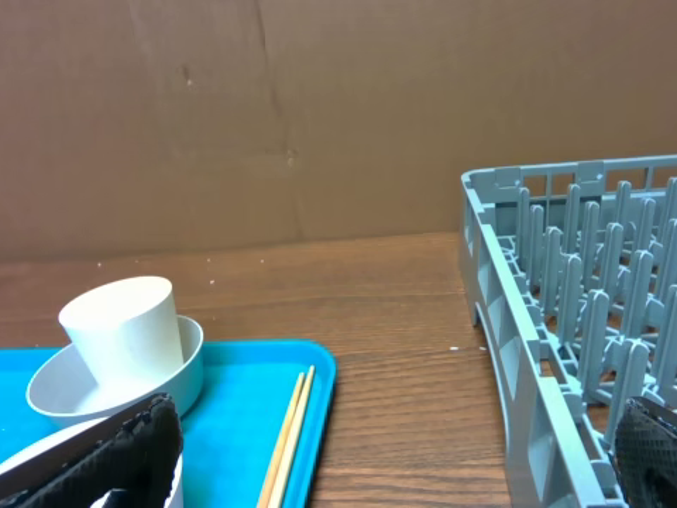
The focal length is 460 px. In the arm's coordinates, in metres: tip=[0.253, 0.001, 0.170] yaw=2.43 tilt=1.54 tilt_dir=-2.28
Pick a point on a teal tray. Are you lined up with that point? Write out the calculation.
Teal tray: pixel (233, 422)
Going straight down, the gripper lands: below the picture
Gap right in the picture ≈ -0.139 m
Gap up in the picture ≈ 0.178 m
Picture right, in the arm's axes = (cos(yaw), sin(yaw)) = (cos(2.43), sin(2.43)) = (-0.757, 0.653)
Picture up, in the arm's axes = (-sin(yaw), cos(yaw)) = (-0.653, -0.757)
Move = gap right × picture right + gap up × picture up = -0.139 × (-0.757, 0.653) + 0.178 × (-0.653, -0.757) = (-0.011, -0.226) m
Goal = tip + move = (0.253, 0.001) + (-0.011, -0.226) = (0.242, -0.225) m
Distance to move = √((-0.011)² + (-0.226)²) = 0.226 m
Lined up (within 0.02 m)? 0.226 ≥ 0.02, so no
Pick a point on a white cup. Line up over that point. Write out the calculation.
White cup: pixel (120, 319)
Going straight down, the gripper lands: below the picture
Gap right in the picture ≈ -0.203 m
Gap up in the picture ≈ 0.192 m
Picture right, in the arm's axes = (cos(yaw), sin(yaw)) = (cos(2.43), sin(2.43)) = (-0.757, 0.653)
Picture up, in the arm's axes = (-sin(yaw), cos(yaw)) = (-0.653, -0.757)
Move = gap right × picture right + gap up × picture up = -0.203 × (-0.757, 0.653) + 0.192 × (-0.653, -0.757) = (0.028, -0.278) m
Goal = tip + move = (0.253, 0.001) + (0.028, -0.278) = (0.281, -0.277) m
Distance to move = √(0.028² + (-0.278)²) = 0.279 m
Lined up before the move (within 0.02 m)? 0.279 ≥ 0.02, so no
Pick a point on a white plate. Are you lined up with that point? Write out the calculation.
White plate: pixel (66, 395)
Going straight down, the gripper lands: below the picture
Gap right in the picture ≈ -0.265 m
Gap up in the picture ≈ 0.186 m
Picture right, in the arm's axes = (cos(yaw), sin(yaw)) = (cos(2.43), sin(2.43)) = (-0.757, 0.653)
Picture up, in the arm's axes = (-sin(yaw), cos(yaw)) = (-0.653, -0.757)
Move = gap right × picture right + gap up × picture up = -0.265 × (-0.757, 0.653) + 0.186 × (-0.653, -0.757) = (0.079, -0.314) m
Goal = tip + move = (0.253, 0.001) + (0.079, -0.314) = (0.332, -0.313) m
Distance to move = √(0.079² + (-0.314)²) = 0.324 m
Lined up (within 0.02 m)? 0.324 ≥ 0.02, so no
